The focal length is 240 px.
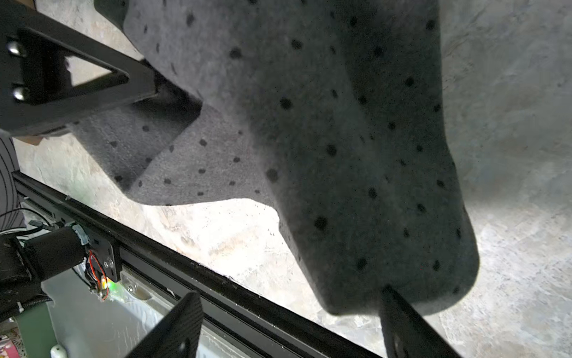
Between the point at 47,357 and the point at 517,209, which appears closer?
the point at 517,209

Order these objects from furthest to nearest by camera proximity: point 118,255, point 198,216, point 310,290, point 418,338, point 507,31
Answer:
point 118,255, point 198,216, point 310,290, point 507,31, point 418,338

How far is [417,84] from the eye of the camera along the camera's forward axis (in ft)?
0.409

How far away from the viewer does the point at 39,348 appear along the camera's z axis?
58.7cm

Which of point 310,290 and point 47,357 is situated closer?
point 310,290

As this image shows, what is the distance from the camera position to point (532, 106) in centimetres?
11.9

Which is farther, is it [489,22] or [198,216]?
[198,216]

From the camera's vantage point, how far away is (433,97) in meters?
0.126

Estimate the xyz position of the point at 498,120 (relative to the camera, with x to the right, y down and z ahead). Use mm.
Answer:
(112, -29, 126)

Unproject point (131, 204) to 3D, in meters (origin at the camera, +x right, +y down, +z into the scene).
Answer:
(-0.201, 0.030, 0.305)

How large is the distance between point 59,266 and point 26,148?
0.256m

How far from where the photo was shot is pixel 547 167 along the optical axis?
0.122 m

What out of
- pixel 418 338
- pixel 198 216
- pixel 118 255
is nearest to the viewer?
pixel 418 338

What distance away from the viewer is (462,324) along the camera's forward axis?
15.7 cm

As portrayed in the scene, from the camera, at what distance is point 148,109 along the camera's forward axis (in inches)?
6.23

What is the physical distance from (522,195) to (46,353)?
3.134 ft

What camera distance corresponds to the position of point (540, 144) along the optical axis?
12.1 centimetres

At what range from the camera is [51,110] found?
129mm

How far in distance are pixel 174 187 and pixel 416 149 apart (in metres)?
0.157

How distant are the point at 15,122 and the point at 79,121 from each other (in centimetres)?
3.0

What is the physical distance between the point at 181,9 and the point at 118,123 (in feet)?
0.343

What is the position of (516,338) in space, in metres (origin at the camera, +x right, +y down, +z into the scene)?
(0.136, 0.088, 0.146)

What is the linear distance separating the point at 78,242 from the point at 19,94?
32.5 cm
